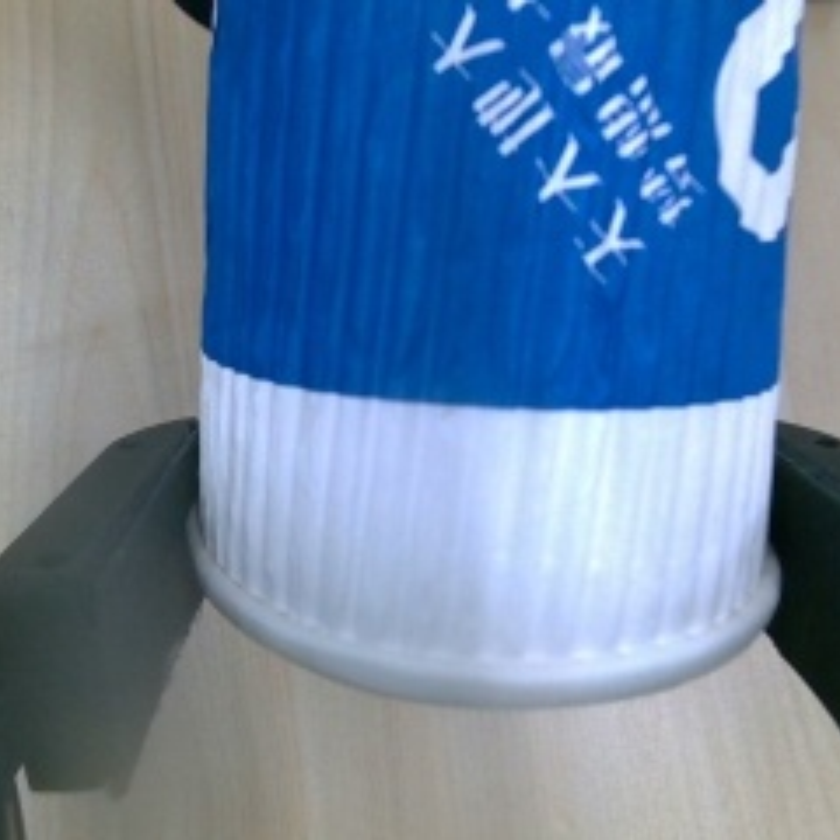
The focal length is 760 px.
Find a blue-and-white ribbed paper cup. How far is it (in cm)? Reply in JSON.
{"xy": [498, 166], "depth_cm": 5.9}
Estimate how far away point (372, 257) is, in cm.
6.1
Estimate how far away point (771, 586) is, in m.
0.081
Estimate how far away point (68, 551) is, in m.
0.068
